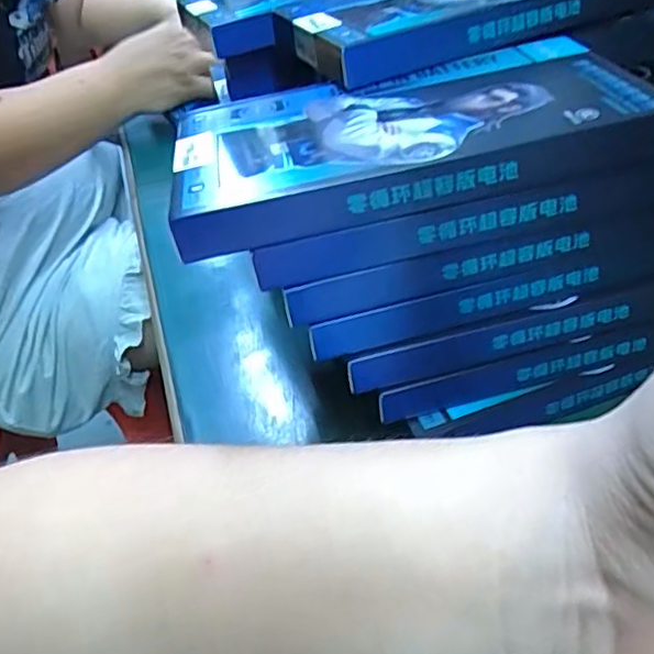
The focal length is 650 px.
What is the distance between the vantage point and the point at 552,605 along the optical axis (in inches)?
4.91

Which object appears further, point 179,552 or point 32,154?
point 32,154

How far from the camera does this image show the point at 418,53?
0.263m

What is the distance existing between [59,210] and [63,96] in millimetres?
165

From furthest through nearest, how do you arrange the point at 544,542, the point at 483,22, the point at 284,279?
the point at 483,22, the point at 284,279, the point at 544,542

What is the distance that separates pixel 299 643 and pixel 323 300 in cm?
10.9

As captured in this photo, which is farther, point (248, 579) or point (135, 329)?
point (135, 329)

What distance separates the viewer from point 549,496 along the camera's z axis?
0.128 meters

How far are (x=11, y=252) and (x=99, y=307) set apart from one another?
102 millimetres

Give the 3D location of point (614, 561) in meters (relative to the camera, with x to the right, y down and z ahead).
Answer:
(0.051, 0.042, 0.115)

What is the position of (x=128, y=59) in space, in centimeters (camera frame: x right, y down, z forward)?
(-16.7, -22.4, 54.7)

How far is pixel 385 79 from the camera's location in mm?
262

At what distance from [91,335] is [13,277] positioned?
98mm

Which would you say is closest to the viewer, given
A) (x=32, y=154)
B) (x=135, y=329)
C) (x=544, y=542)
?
(x=544, y=542)

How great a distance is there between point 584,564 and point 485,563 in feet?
0.064

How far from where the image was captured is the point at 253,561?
15.7cm

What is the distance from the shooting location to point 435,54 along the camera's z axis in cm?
26.4

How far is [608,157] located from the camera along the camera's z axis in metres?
0.207

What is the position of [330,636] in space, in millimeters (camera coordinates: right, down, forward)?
(1, 70, 149)

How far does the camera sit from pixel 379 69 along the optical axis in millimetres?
262

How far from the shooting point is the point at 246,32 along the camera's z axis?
1.059 feet

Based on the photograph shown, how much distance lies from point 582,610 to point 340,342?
0.427 ft
